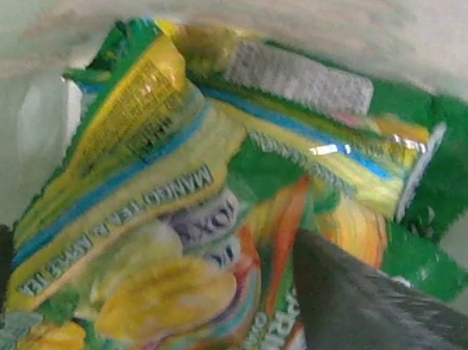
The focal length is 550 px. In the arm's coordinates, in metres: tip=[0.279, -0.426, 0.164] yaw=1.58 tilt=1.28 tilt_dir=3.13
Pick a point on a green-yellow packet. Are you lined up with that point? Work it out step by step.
Green-yellow packet: pixel (145, 214)
Where the gripper would land if it went straight down: (172, 266)
Offset right in the image ≈ -0.009 m
Offset up in the image ≈ 0.013 m
Image right, in the arm's axes = (cos(yaw), sin(yaw)) = (cos(1.58), sin(1.58)) = (-0.009, 1.000)
Image up, in the arm's axes = (-sin(yaw), cos(yaw)) = (-1.000, -0.009)
Move = offset right * image right + offset up * image up = -0.009 * (-0.009, 1.000) + 0.013 * (-1.000, -0.009) = (-0.013, -0.009) m
Goal = tip + move = (0.279, -0.426) + (-0.013, -0.009) = (0.266, -0.435) m
Length of the move = sqrt((-0.013)^2 + (-0.009)^2) = 0.016 m
Lined up (within 0.02 m)? 0.016 < 0.02, so yes
